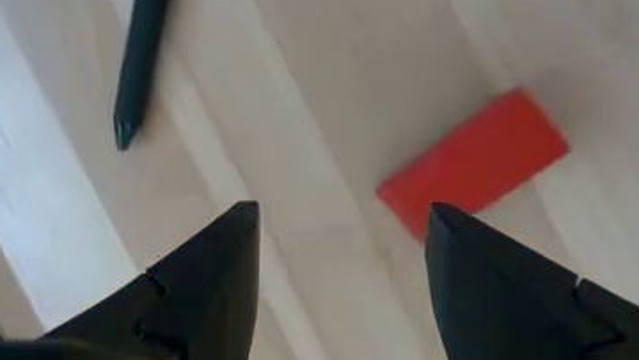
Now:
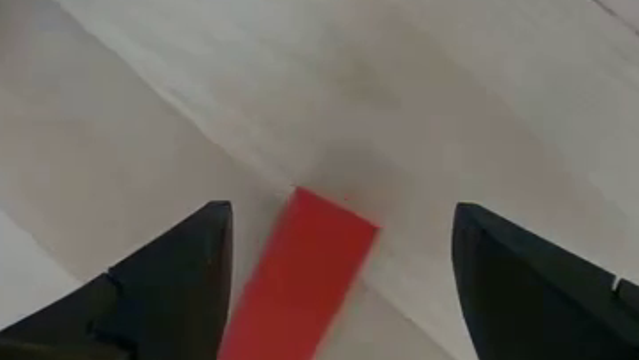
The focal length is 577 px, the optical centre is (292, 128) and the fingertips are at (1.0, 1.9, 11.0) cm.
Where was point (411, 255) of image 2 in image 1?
[582, 180]
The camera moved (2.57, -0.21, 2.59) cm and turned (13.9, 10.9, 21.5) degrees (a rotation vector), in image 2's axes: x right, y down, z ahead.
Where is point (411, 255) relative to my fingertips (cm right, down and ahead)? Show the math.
Match in image 1: (582, 180)
Lens distortion: small
Corrected for the turn = (582, 180) rotated by (-13.9, -10.9, -21.5) degrees = (487, 227)
Disparity in x = 487 − 411 = 76 px
Pixels from centre = 487 − 292 = 195 px
Depth = (focal length × move right − pixels from centre × move ahead) / disparity = (577 × 2.57 − 195 × 2.59) / 76 = (1482.89 − 505.05) / 76 = 977.84 / 76 = 12.9 cm
Right of the camera = (x − centre x) × depth / focal length = (411 − 292) × 12.9 / 577 = 2.7 cm
Down from the camera = (y − centre y) × depth / focal length = (255 − 128) × 12.9 / 577 = 2.8 cm
From the fingertips = (right, down, depth) − fingertips = (2.7, 2.8, 12.9) − (1.0, 1.9, 11.0) = (1.7, 0.9, 1.9) cm
Would the fingertips close on that exact spot? maybe
